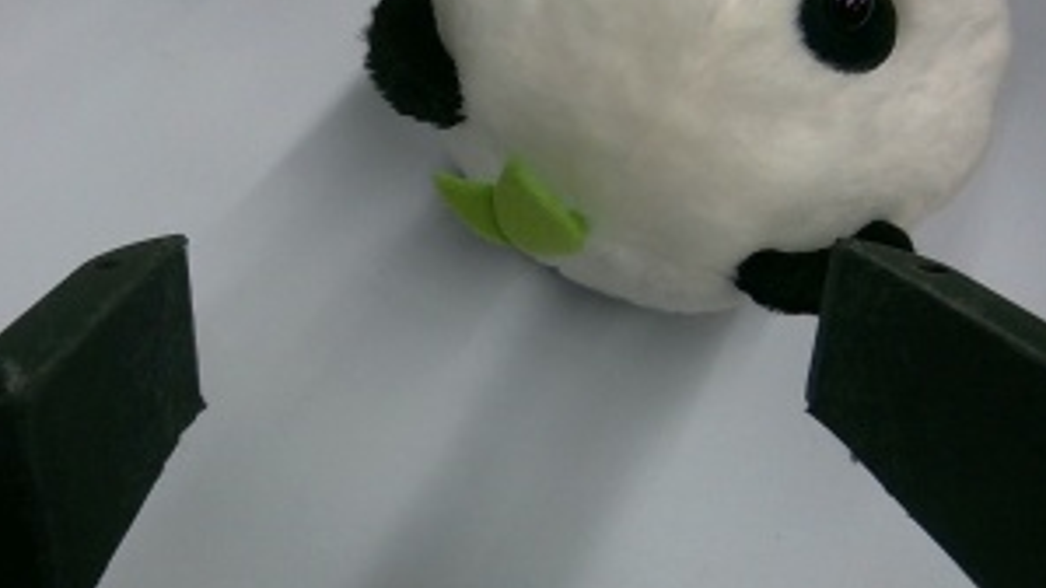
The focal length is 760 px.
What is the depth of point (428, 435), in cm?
19.7
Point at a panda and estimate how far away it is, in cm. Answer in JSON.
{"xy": [725, 50], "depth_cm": 14.3}
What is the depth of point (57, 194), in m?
0.221
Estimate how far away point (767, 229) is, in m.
0.157
